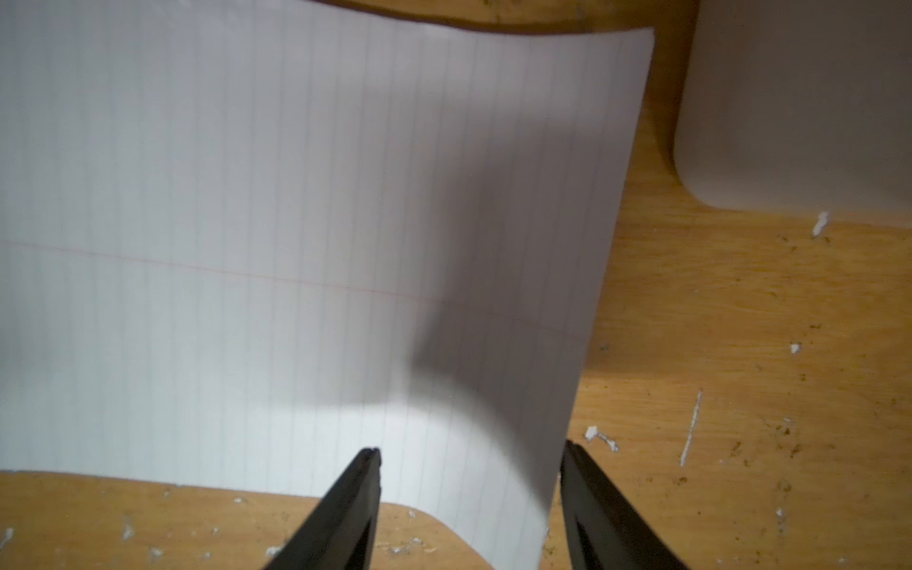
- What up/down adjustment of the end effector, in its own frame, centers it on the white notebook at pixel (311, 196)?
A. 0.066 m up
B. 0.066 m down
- A.
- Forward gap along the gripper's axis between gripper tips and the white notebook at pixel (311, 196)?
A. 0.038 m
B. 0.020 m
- A.
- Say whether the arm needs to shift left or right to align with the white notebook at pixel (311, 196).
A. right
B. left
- B.
